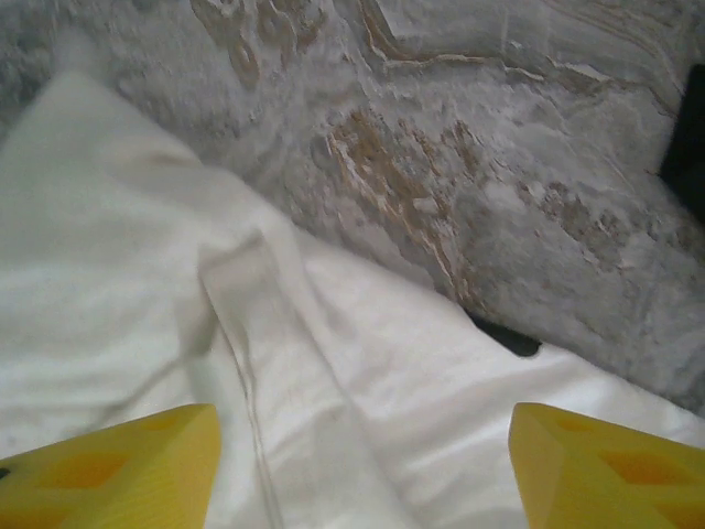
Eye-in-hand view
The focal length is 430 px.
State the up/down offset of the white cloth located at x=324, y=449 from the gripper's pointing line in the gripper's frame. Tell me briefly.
Target offset 82 mm down.
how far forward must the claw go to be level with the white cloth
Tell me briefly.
About 67 mm along the axis.
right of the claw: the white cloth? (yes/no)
No
